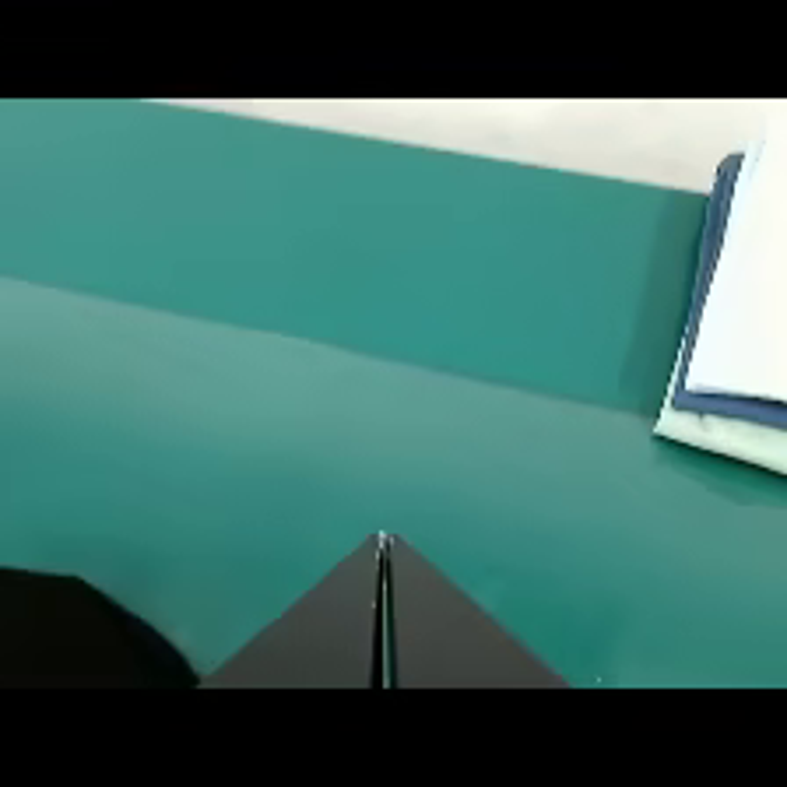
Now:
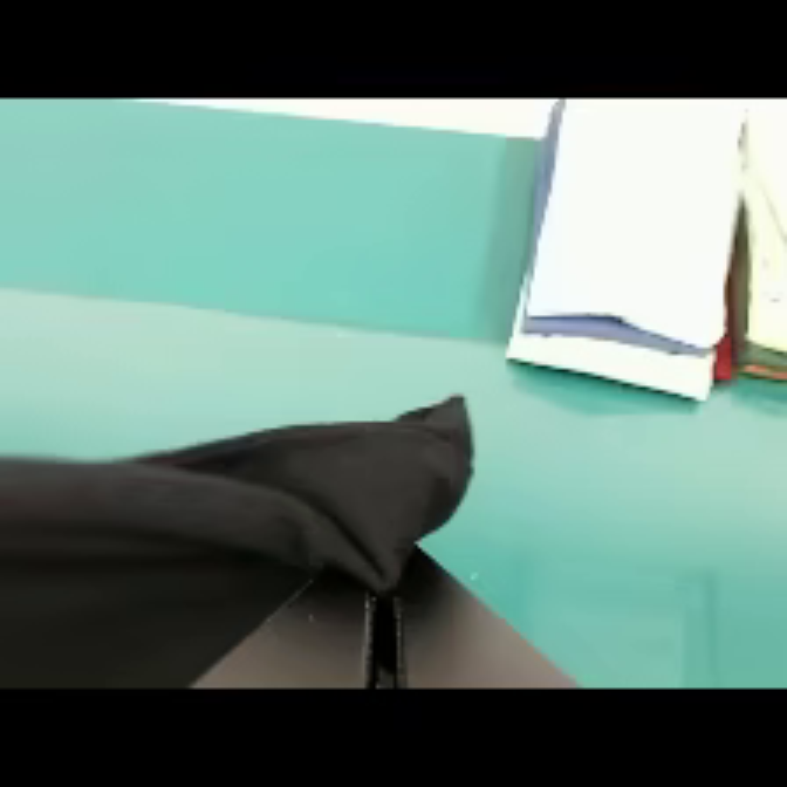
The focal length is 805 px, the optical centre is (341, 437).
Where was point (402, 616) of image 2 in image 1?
on the gripper
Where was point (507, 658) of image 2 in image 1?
on the gripper
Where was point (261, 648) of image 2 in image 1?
on the gripper
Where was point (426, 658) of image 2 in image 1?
on the gripper
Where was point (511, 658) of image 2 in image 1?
on the gripper
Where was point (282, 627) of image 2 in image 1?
on the gripper
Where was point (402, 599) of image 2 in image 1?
on the gripper
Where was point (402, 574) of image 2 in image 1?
on the gripper
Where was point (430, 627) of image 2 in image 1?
on the gripper
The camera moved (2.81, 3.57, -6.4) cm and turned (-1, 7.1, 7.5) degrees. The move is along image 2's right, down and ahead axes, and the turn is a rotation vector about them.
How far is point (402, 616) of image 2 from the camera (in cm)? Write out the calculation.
Match in image 1: it moves with the camera, so can't triangulate
Depth ≈ 13.1 cm
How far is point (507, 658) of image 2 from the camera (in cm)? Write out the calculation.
Match in image 1: it moves with the camera, so can't triangulate
Depth ≈ 11.2 cm
